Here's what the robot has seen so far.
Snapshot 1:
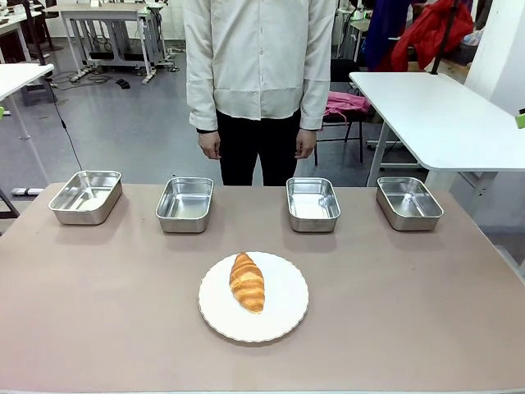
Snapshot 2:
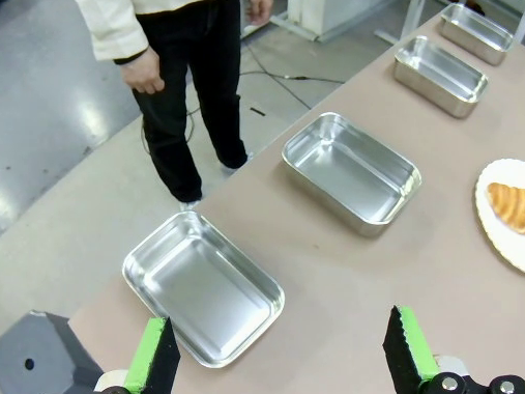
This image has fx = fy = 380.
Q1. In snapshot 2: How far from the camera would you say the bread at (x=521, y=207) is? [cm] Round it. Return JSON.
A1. {"answer_cm": 49}

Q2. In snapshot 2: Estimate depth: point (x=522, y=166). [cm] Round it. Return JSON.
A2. {"answer_cm": 57}

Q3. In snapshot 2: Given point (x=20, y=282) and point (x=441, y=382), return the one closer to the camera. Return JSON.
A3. {"answer": "point (x=441, y=382)"}

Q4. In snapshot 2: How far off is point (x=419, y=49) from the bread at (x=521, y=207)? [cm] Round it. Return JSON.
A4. {"answer_cm": 40}

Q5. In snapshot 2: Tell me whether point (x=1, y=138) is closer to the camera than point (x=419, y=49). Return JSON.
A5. {"answer": false}

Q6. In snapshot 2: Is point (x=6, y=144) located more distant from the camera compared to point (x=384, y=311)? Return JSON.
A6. {"answer": true}

